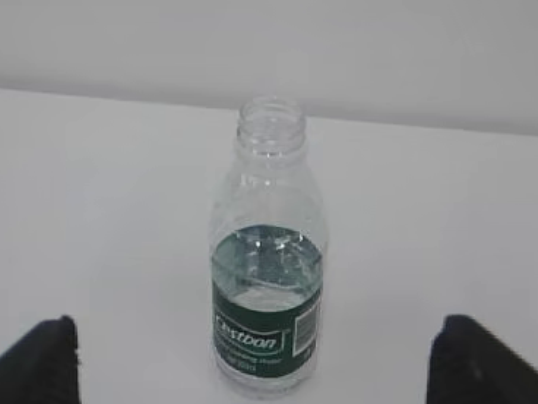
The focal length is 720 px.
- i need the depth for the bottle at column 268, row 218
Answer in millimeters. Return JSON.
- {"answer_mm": 324}
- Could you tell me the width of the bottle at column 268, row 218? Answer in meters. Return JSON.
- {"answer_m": 0.055}
